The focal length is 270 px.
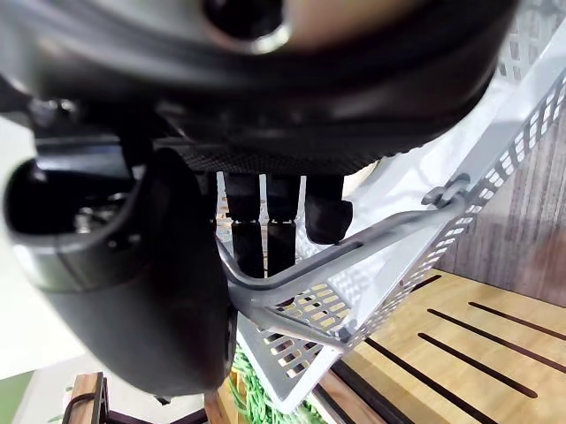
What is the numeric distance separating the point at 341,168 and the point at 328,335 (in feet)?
0.398

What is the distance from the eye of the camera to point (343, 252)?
0.105m

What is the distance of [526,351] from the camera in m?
0.409

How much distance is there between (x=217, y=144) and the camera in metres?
0.053

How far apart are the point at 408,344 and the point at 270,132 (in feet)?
1.637

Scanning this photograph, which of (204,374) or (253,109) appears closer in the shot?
(253,109)

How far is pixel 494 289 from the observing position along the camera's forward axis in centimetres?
55.8

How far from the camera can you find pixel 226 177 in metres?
0.135

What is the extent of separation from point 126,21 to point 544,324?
0.653m

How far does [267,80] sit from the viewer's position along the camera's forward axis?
41 mm

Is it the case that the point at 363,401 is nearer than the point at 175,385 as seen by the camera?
No

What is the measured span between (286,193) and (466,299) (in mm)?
581

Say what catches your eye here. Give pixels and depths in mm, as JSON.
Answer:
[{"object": "basket handle", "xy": [372, 236], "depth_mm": 109}]

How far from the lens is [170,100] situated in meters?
0.041

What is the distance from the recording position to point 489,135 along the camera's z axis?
125 millimetres

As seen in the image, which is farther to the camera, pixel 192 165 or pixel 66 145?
pixel 192 165

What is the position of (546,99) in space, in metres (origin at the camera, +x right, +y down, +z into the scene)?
(0.117, -0.053, 0.119)

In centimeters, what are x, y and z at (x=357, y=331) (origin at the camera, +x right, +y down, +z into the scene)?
(5.3, 8.9, 20.3)
